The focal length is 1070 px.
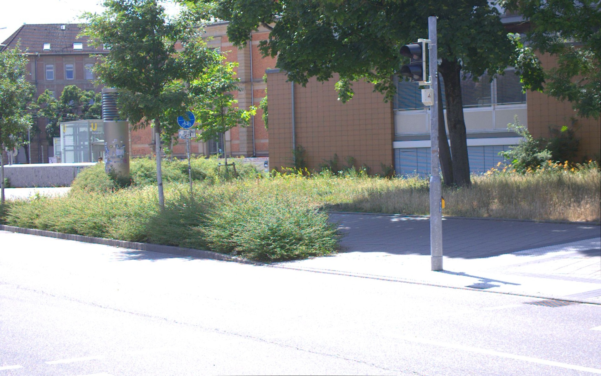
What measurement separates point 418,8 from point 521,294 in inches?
456

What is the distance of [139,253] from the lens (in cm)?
2001

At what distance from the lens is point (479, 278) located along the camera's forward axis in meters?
14.2

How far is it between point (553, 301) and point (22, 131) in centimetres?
2314

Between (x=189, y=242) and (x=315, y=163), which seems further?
(x=315, y=163)

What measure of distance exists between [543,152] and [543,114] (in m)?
1.79

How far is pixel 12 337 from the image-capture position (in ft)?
32.6

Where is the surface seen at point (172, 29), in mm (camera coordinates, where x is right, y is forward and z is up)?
(-2547, 21758, 3116)

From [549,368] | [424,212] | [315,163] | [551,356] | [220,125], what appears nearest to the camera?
[549,368]

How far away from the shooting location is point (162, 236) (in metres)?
21.0

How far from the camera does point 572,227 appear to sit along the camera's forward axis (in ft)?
65.6

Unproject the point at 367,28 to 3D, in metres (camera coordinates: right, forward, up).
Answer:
(1.77, 27.52, 3.96)

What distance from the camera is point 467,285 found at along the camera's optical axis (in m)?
13.7

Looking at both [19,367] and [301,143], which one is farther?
[301,143]

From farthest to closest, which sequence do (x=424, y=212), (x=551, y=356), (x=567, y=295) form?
(x=424, y=212) > (x=567, y=295) > (x=551, y=356)

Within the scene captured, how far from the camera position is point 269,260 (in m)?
17.6

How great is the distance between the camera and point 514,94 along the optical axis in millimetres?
41618

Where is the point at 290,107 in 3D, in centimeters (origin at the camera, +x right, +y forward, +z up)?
(-35, 4504, 321)

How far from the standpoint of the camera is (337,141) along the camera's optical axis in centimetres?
4355

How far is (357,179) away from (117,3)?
52.0 ft

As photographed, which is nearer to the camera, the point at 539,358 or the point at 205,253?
the point at 539,358

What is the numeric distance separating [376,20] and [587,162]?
14.9 m

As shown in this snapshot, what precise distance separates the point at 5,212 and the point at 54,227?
5.17m
